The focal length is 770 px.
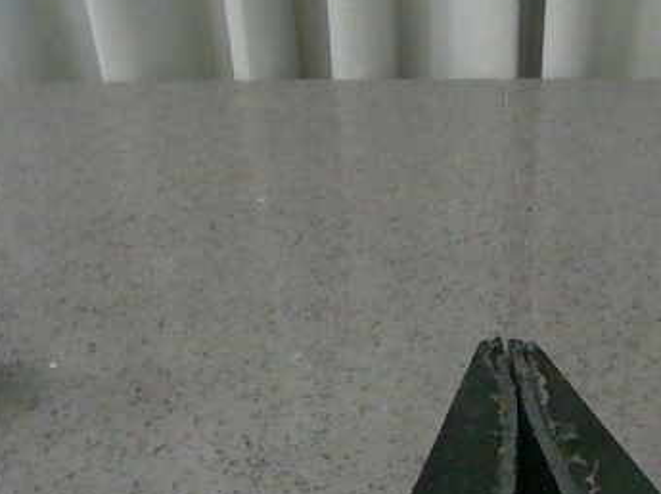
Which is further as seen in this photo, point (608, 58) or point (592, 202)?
point (608, 58)

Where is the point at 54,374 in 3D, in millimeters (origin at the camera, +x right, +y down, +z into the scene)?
(-122, 56, 360)

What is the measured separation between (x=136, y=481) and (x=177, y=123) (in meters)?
0.338

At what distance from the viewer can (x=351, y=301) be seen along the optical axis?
1.269 feet

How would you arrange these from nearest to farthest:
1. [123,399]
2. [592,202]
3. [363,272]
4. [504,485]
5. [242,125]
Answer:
1. [504,485]
2. [123,399]
3. [363,272]
4. [592,202]
5. [242,125]

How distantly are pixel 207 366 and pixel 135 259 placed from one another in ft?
0.341

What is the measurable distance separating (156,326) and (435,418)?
14.7 centimetres

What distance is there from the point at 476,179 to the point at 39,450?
0.292m

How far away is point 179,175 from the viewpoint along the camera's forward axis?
20.37 inches

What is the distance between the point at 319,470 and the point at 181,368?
0.089 metres

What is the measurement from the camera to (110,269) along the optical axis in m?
0.428

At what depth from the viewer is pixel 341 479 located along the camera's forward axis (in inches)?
11.66

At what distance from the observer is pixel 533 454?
0.253ft

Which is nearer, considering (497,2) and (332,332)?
(332,332)

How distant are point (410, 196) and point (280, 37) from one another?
257mm

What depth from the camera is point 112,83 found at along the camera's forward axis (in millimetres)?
662

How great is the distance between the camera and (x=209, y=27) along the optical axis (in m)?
0.696

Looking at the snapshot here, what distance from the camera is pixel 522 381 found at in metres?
0.086

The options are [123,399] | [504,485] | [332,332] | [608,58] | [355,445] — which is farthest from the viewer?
[608,58]

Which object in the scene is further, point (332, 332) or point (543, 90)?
point (543, 90)

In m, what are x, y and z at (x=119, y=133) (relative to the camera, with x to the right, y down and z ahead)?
(-0.154, -0.085, 0.580)

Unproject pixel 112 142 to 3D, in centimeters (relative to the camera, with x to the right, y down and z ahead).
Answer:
(-15.6, -7.6, 56.4)

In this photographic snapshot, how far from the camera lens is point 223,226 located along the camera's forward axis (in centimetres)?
45.6
